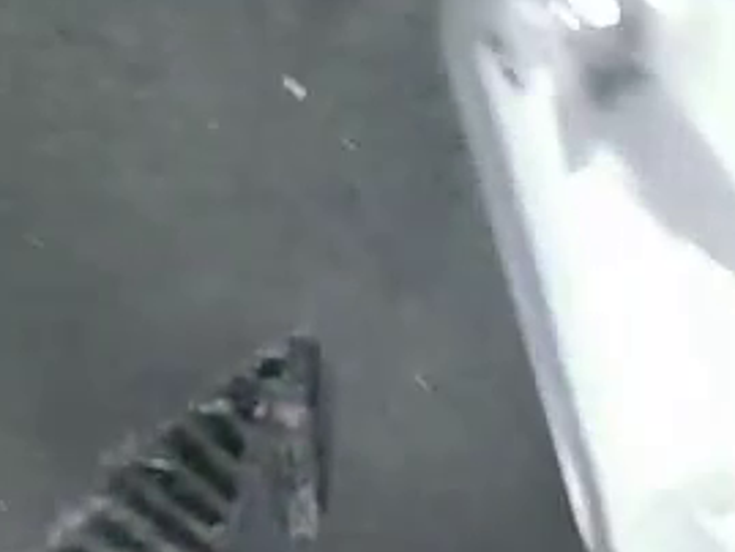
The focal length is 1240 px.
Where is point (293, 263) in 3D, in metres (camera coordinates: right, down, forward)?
(-0.011, -0.002, 0.191)

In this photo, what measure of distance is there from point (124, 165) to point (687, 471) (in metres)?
0.099

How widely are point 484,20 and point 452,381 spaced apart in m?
0.059

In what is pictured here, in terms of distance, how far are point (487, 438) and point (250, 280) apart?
0.150ft

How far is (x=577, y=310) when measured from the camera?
18.4cm

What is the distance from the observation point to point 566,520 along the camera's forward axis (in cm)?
20.4

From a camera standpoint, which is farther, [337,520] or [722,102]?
[337,520]

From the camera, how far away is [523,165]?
17.4 cm

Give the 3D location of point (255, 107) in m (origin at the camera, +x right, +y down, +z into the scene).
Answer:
(-0.016, -0.024, 0.180)

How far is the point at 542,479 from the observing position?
0.201 m

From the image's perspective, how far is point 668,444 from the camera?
0.632 ft

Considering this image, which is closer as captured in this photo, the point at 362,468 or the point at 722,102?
the point at 722,102

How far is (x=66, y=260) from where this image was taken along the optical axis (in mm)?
197

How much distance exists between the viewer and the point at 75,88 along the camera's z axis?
0.183 m

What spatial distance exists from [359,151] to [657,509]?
0.248 feet

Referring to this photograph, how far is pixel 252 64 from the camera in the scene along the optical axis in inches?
6.95

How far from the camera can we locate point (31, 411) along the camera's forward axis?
21.2cm

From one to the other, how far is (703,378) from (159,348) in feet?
0.281

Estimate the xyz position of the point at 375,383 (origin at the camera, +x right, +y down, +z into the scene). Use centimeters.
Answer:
(0.1, 1.7, 19.8)

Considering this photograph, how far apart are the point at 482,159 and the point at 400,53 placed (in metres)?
0.019
